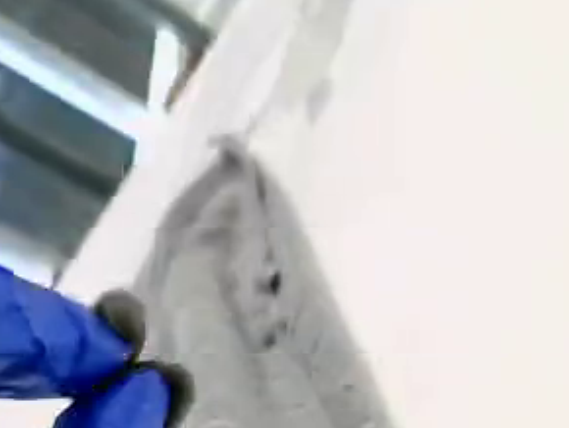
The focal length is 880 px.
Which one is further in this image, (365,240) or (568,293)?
(365,240)

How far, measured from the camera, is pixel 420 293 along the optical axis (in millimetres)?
276

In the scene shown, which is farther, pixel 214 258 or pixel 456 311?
pixel 214 258

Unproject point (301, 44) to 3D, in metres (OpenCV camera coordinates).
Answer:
(0.008, -0.087, 0.469)

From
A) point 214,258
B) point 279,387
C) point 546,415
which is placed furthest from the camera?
point 214,258

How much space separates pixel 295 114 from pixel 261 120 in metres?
0.037

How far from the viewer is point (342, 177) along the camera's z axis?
354 millimetres

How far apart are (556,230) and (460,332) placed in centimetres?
3.8

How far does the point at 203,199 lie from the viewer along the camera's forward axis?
0.454 m

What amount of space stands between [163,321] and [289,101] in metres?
0.125

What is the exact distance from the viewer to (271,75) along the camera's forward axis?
484mm

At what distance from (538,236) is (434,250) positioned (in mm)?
42

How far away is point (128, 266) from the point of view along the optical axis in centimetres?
51.4

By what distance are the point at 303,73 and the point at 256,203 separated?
3.20 inches

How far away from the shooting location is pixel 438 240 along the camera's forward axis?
11.10 inches

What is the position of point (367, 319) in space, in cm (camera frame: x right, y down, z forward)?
(2.7, 3.4, 29.0)

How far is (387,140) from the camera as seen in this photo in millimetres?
340

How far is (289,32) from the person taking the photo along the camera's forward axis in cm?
49.3

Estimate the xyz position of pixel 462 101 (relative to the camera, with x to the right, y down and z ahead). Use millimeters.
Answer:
(60, -38, 312)

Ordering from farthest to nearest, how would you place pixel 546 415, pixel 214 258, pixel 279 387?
pixel 214 258
pixel 279 387
pixel 546 415

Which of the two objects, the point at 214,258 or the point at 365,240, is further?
the point at 214,258

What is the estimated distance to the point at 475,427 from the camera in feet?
0.746

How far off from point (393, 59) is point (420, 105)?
0.043m
